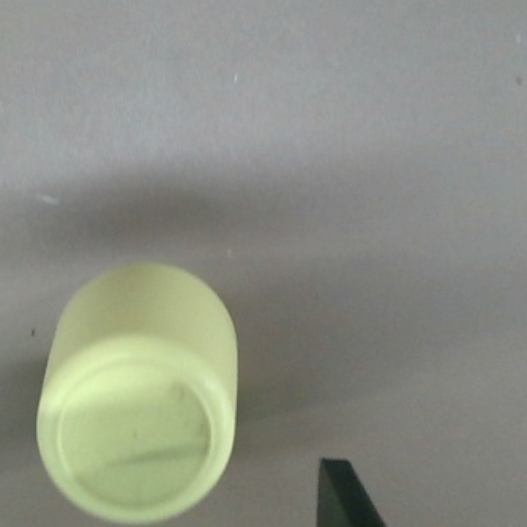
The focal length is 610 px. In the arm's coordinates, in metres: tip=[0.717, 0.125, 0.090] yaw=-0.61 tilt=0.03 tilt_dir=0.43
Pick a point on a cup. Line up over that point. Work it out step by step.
Cup: pixel (141, 414)
Going straight down, the gripper lands at: (146, 457)
Error right in the image ≈ -0.001 m
Error up in the image ≈ 0.013 m
Image right, in the arm's axes = (cos(yaw), sin(yaw)) = (cos(-0.61), sin(-0.61)) = (0.820, -0.573)
Image up, in the arm's axes = (-sin(yaw), cos(yaw)) = (0.573, 0.820)
Move = error right * image right + error up * image up = -0.001 * (0.820, -0.573) + 0.013 * (0.573, 0.820) = (0.007, 0.011) m
Goal = tip + move = (0.717, 0.125) + (0.007, 0.011) = (0.724, 0.136) m
Length of the move = sqrt(0.007^2 + 0.011^2) = 0.013 m
Already lined up (within 0.02 m)? 0.013 < 0.02, so yes
